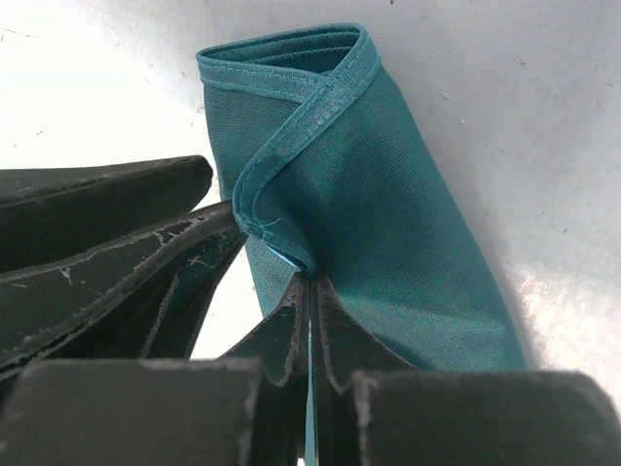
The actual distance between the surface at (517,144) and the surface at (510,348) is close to 67 mm.
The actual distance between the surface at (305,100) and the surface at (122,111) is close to 109 mm.
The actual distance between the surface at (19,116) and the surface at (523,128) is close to 252 mm.
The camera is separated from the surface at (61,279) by 82 mm.
